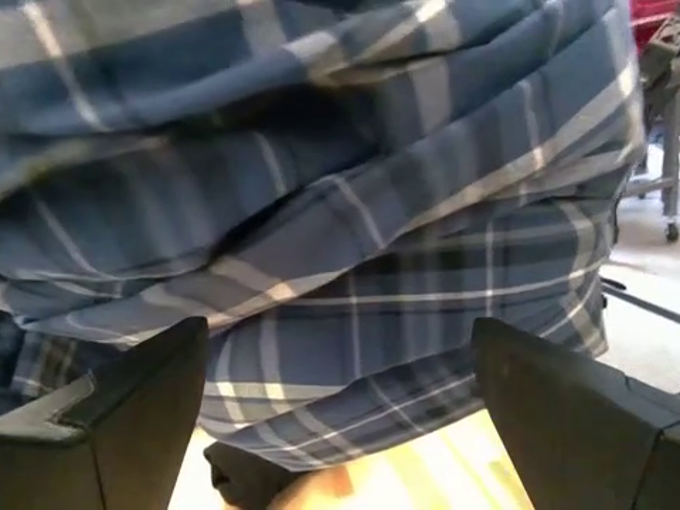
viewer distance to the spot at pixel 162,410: 7.6 cm
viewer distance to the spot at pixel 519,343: 9.2 cm
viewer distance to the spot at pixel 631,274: 276.5 cm
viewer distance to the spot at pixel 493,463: 52.3 cm
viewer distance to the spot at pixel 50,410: 5.9 cm
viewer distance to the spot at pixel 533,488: 8.7 cm
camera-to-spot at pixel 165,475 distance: 7.8 cm
